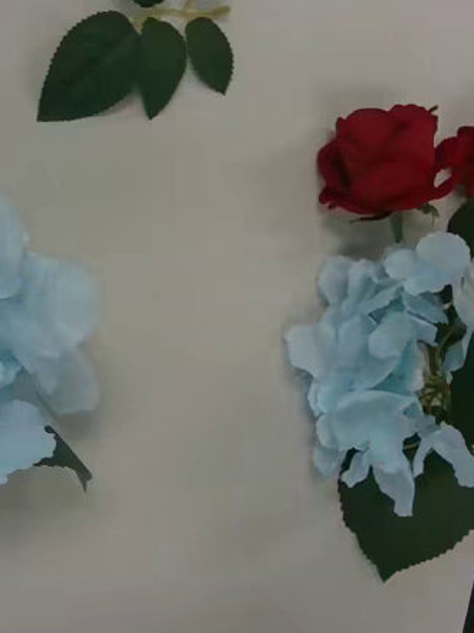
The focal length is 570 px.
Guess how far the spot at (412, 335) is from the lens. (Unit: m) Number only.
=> 0.315
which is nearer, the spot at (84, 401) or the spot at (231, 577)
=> spot at (84, 401)
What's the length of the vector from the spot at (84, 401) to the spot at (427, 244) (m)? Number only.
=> 0.210
